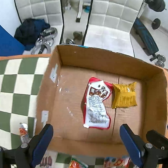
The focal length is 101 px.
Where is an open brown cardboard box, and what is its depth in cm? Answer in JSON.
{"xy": [102, 56], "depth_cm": 25.1}
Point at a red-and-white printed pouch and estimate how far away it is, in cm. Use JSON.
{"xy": [97, 104], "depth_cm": 29.5}
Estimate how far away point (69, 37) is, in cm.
113.1
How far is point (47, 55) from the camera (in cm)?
33.3
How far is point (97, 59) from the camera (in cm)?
26.7
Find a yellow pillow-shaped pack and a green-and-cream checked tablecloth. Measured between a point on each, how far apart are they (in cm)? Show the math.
Yellow pillow-shaped pack: pixel (125, 95), depth: about 29.1 cm
Green-and-cream checked tablecloth: pixel (8, 90), depth: about 29.8 cm
Offset in the image plane: about 41.2 cm
Depth offset = 29.8 - 29.1 = 0.7 cm
Distance = sqrt(offset in the image plane^2 + depth offset^2) = sqrt(41.2^2 + 0.7^2) = 41.2 cm
